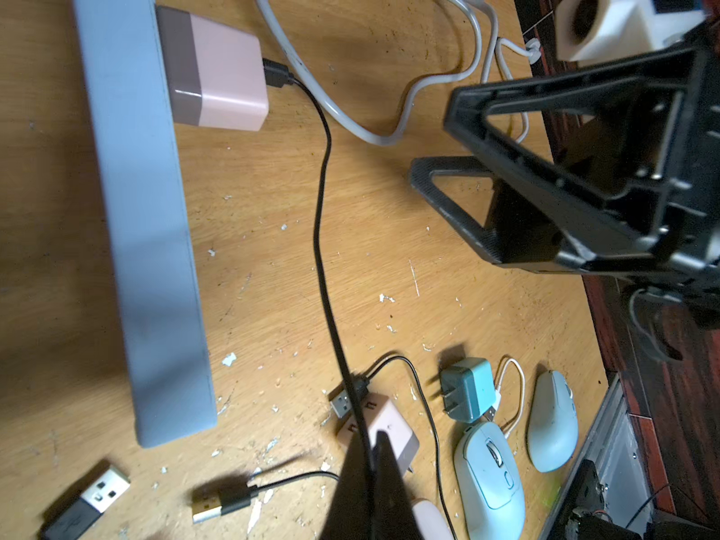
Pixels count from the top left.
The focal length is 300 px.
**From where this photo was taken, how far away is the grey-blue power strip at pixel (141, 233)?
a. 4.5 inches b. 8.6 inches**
a. 4.5 inches

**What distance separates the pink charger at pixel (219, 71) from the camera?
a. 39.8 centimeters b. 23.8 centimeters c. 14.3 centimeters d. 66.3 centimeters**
c. 14.3 centimeters

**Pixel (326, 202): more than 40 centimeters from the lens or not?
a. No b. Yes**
a. No

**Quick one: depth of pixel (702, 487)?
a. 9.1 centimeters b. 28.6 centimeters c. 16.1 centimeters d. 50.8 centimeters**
d. 50.8 centimeters

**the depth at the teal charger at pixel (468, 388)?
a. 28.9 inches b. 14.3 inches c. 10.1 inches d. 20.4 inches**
c. 10.1 inches

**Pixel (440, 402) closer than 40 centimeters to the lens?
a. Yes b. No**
a. Yes

